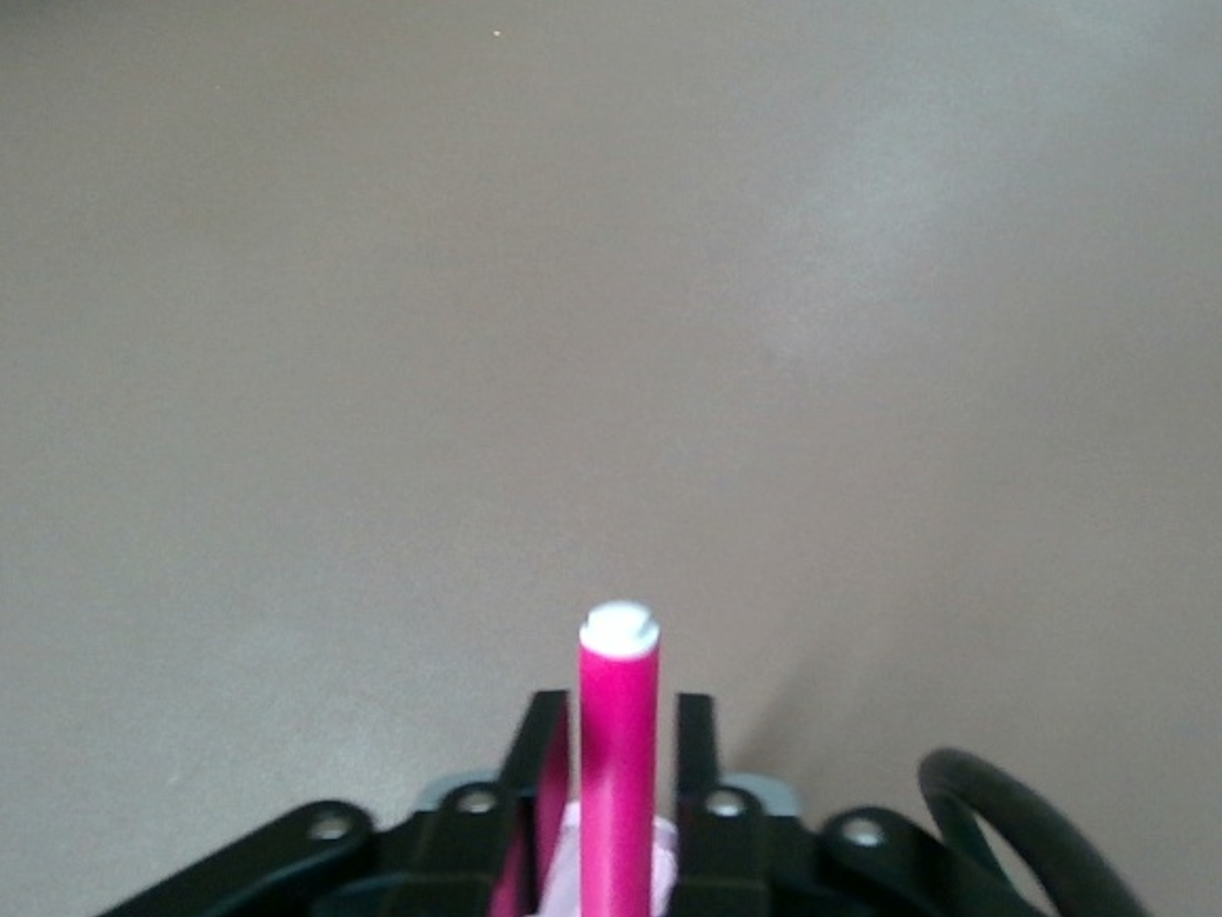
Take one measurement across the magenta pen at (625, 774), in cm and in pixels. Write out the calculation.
Real span ≈ 1.4 cm
Opposite edges: (580, 774), (656, 774)
Span in the image = 656 − 580 = 76 px
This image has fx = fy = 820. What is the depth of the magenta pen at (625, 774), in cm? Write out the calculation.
Depth = focal length × real span / span in the image = 820 × 1.4 / 76 = 15.1 cm
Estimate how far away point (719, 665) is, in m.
0.304
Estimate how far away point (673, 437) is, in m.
0.342
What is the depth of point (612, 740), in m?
0.146
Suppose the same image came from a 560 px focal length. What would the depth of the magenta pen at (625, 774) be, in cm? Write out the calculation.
Depth = focal length × real span / span in the image = 560 × 1.4 / 76 = 10.3 cm
